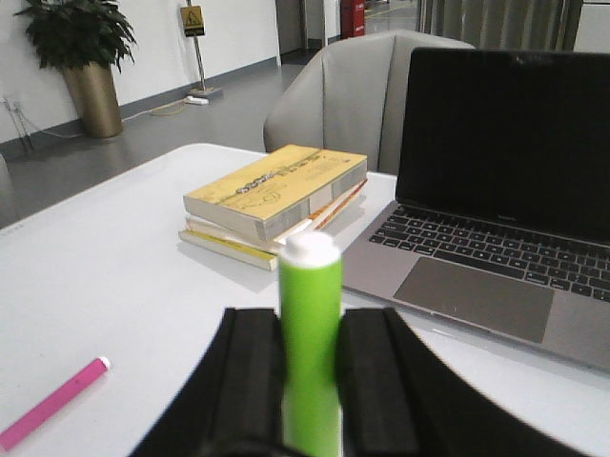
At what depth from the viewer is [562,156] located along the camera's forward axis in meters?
0.54

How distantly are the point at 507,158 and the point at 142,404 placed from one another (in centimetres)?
47.5

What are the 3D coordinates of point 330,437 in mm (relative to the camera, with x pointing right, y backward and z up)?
(7, -117, -54)

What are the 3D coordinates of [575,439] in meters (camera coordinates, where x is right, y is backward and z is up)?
(0.198, -0.342, -0.161)

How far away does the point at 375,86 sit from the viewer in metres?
1.03

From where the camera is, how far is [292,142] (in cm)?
104.1

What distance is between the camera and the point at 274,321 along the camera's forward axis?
11.1 cm

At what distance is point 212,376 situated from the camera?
0.09m

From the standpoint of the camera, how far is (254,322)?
0.11m

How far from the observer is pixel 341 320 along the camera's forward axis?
11.4 cm

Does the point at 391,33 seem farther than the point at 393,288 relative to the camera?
Yes

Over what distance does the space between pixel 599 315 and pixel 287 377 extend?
0.44 meters

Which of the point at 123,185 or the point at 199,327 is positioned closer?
the point at 199,327

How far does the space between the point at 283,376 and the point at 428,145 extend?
0.55 m

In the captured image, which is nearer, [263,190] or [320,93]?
[263,190]

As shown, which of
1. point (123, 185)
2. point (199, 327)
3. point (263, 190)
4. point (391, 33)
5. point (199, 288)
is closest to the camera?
point (199, 327)

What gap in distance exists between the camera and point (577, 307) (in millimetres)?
450

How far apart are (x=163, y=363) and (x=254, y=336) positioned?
1.183ft

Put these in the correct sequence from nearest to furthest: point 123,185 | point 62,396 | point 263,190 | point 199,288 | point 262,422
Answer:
1. point 262,422
2. point 62,396
3. point 199,288
4. point 263,190
5. point 123,185

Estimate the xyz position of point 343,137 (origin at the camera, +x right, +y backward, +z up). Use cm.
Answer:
(9.5, -106.8, 18.2)

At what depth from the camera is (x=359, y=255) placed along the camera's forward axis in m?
0.55

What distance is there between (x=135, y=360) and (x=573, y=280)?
440mm

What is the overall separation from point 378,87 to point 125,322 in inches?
29.95
